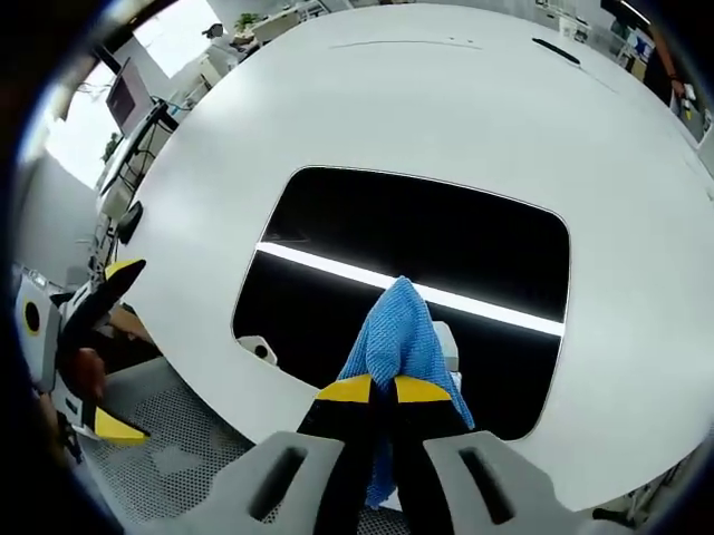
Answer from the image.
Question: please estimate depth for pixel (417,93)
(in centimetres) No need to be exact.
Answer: 20

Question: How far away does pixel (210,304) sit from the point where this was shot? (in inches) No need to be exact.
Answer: 7

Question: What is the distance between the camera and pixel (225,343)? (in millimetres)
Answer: 163

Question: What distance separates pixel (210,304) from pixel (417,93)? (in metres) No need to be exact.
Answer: 0.31

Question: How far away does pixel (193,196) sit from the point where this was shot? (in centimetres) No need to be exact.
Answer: 24

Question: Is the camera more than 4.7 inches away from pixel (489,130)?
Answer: yes

